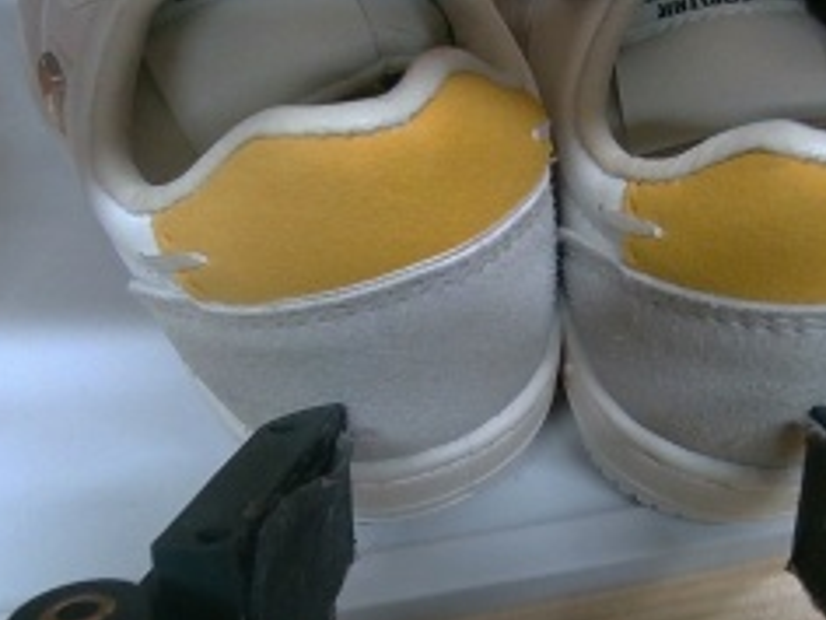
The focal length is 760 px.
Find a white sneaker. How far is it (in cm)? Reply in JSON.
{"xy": [306, 134], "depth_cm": 7.6}
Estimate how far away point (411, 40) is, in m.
0.089
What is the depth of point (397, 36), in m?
0.089
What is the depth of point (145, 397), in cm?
14.0
